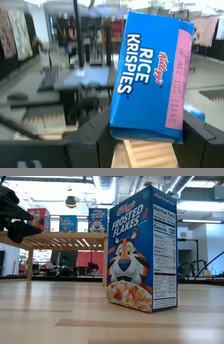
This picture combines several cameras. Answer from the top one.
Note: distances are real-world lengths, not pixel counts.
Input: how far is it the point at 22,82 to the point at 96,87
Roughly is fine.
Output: about 62 cm
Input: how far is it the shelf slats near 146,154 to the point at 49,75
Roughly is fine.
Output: about 107 cm
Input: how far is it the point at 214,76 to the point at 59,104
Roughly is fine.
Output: about 431 cm
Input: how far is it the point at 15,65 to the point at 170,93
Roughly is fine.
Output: about 408 cm
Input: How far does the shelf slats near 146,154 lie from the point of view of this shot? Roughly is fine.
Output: about 42 cm
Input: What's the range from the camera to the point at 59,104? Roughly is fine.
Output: about 96 cm
